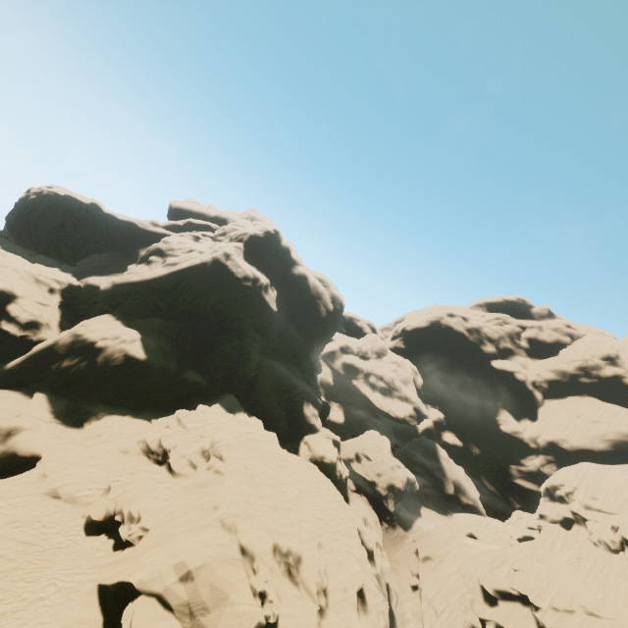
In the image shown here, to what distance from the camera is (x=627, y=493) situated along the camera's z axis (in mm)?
46594

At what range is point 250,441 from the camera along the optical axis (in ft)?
117

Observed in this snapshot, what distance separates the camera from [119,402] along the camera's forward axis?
35062 millimetres

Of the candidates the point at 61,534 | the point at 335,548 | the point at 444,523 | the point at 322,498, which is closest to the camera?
the point at 61,534

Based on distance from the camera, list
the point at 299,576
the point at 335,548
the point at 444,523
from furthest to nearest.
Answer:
the point at 444,523 > the point at 335,548 > the point at 299,576

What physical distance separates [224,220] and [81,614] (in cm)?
6616

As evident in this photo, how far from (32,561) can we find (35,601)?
2.54 meters

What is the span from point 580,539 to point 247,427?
169ft

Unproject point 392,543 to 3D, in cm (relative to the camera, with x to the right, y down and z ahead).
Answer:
(1314, 3813, 5225)

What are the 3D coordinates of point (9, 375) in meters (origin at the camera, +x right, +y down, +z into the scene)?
(-30.84, 6.21, 31.78)

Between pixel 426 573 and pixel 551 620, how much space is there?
52.5ft

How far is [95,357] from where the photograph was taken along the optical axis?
3369 cm

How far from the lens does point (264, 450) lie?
36094 millimetres

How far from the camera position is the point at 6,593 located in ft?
48.8

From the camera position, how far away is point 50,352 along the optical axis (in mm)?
33719

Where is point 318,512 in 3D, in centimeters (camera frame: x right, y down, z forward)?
(45, 2031, 3209)

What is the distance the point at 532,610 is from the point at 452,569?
11436mm

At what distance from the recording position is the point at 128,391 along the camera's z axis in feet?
117

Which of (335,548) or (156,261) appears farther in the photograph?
(156,261)

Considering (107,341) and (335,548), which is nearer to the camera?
(335,548)

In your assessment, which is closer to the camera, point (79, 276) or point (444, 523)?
point (79, 276)

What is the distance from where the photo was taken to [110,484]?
23.6m

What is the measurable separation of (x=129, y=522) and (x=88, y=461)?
24.9 ft
